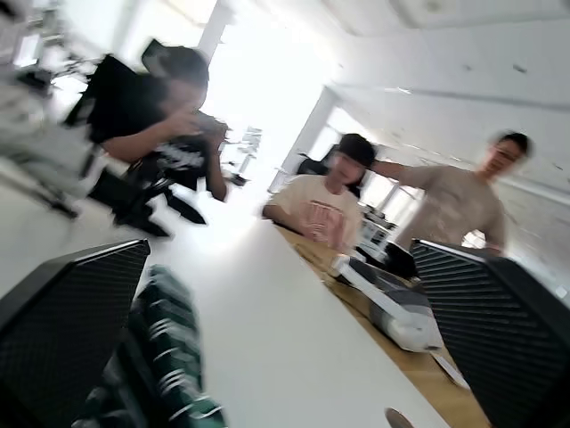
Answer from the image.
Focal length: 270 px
Input: Taking 94 mm as the threshold, is the point at (16, 292) beyond it from the camera?
Output: no
Input: I'm wondering how far the point at (20, 344) is from the point at (560, 307).
Output: 101 mm
Input: i need the depth for the point at (109, 189)
Output: 359 mm
Input: Calculate the distance from the point at (116, 198) to the point at (16, 292).
Output: 357 mm
